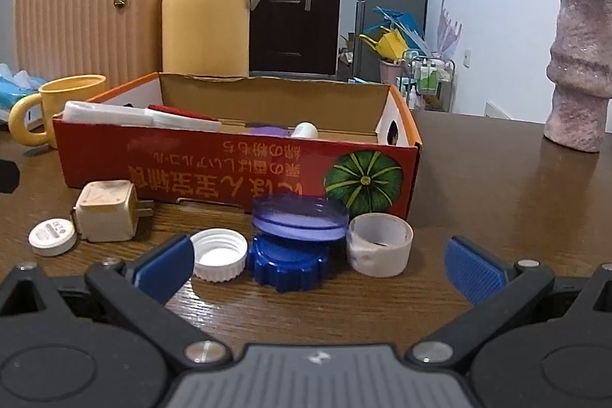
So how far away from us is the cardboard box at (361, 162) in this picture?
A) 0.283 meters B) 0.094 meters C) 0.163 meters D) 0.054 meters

A

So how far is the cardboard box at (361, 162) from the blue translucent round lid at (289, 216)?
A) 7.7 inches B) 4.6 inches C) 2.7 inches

C

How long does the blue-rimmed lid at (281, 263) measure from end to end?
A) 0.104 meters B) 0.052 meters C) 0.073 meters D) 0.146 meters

B

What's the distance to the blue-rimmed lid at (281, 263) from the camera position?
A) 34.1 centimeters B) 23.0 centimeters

B

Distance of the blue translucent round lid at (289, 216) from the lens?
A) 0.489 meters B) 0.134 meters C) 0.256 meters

C

